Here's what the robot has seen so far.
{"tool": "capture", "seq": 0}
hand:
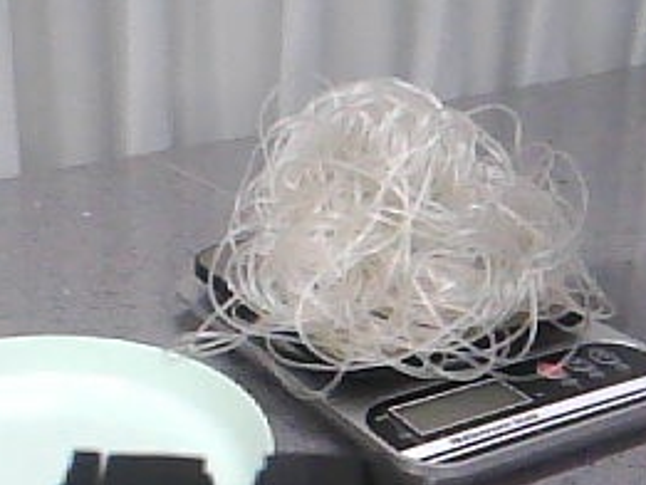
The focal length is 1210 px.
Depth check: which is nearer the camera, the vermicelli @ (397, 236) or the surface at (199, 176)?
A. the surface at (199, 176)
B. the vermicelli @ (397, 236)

B

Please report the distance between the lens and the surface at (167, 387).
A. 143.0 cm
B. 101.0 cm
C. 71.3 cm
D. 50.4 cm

D

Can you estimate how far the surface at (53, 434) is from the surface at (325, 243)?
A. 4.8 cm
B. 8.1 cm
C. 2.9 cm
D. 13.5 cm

D

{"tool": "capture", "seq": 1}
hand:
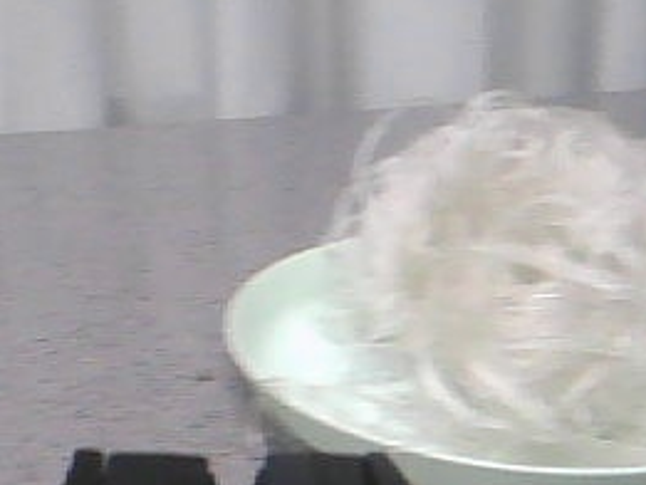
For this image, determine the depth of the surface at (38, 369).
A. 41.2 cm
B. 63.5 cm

A

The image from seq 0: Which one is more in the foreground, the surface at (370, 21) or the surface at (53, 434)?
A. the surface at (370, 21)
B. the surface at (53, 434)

B

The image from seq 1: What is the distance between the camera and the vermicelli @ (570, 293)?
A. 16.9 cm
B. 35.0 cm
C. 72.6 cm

B

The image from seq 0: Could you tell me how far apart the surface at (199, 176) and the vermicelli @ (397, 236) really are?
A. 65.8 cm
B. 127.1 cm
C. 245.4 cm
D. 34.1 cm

D

